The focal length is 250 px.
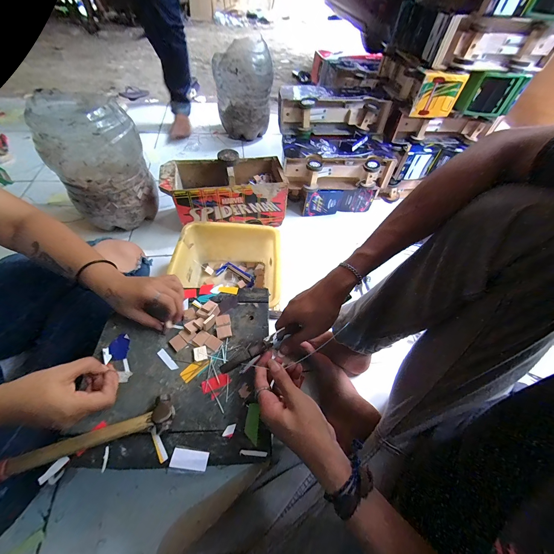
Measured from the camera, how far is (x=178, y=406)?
1.170ft

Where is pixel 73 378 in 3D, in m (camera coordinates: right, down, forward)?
(-0.247, 0.124, 0.303)

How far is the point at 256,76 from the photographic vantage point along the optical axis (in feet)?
3.274

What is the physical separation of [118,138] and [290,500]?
2.851 ft

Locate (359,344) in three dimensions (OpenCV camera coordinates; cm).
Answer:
(16.1, 13.2, 48.7)

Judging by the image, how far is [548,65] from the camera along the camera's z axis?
31.34 inches

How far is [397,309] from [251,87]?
42.60 inches

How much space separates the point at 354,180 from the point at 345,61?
59.1cm

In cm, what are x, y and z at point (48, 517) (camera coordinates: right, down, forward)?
(-38.3, 40.4, 41.8)

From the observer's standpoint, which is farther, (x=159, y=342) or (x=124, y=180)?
(x=124, y=180)

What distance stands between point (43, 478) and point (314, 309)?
0.391 m

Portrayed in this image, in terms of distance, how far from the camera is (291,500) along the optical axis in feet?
1.262

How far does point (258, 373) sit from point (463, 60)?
0.978 meters

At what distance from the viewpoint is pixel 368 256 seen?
332 millimetres

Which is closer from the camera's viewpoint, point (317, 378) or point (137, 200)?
point (317, 378)

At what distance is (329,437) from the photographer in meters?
0.289

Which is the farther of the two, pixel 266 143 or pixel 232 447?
pixel 266 143

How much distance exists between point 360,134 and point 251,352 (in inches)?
33.16

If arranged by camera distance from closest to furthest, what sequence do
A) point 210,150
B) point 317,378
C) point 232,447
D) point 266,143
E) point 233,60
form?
point 232,447, point 317,378, point 233,60, point 210,150, point 266,143

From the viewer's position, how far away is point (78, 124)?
57.1 centimetres

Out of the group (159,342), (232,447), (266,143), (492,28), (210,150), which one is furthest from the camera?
(266,143)

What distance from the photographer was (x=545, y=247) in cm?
24.0

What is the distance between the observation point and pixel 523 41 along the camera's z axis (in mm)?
680
